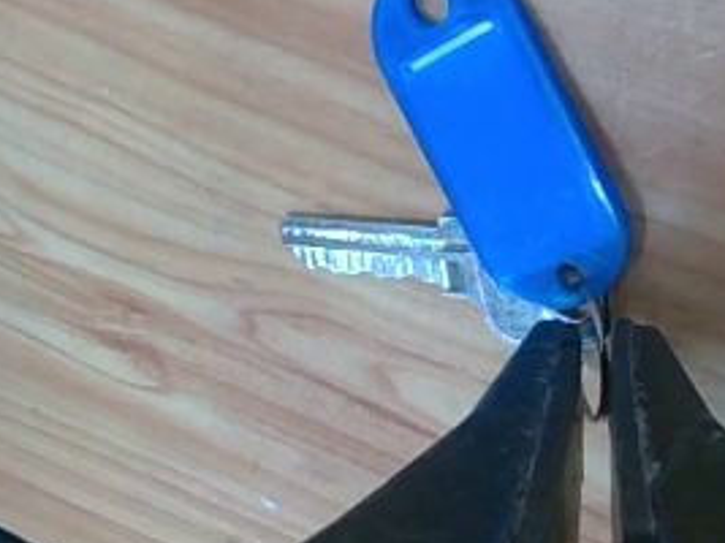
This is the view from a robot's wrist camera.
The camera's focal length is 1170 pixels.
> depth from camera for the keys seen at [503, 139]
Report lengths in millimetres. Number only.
142
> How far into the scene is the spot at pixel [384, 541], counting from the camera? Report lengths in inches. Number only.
3.2
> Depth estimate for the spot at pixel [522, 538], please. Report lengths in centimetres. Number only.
8.1
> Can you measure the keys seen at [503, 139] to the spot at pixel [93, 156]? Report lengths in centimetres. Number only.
7.8
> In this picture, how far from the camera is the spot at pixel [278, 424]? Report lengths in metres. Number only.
0.197
